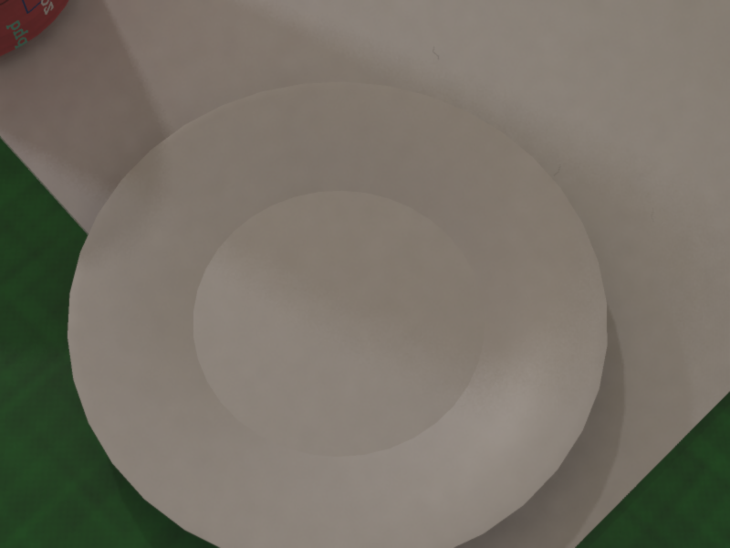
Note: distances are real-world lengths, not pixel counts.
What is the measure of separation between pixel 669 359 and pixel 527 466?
6.4 centimetres

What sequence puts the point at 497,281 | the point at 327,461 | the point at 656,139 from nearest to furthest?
the point at 327,461, the point at 497,281, the point at 656,139

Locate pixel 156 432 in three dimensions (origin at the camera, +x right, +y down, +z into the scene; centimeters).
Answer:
(-5.8, 4.4, 28.9)

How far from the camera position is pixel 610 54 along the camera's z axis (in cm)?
37.0

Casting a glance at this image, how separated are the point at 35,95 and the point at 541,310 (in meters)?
0.188

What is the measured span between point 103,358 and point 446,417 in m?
0.101

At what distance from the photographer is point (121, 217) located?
31.8cm

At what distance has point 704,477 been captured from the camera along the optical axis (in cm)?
30.3

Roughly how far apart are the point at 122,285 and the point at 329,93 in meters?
0.093

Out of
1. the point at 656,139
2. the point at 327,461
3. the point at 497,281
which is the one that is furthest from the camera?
the point at 656,139

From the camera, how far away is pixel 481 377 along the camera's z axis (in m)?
0.307

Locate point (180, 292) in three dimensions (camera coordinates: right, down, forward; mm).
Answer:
(-57, 6, 316)

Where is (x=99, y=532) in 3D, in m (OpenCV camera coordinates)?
(-0.075, 0.073, 0.292)

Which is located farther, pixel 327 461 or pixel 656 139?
pixel 656 139

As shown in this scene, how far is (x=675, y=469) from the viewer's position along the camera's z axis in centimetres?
30.4

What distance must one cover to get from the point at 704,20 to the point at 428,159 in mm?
126

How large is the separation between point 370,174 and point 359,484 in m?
0.103

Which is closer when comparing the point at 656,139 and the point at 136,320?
the point at 136,320

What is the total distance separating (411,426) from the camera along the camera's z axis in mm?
301

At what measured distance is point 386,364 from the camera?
309 mm

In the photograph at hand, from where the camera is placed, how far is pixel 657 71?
367 mm

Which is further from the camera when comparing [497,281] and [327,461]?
[497,281]

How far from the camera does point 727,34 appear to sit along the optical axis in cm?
37.6
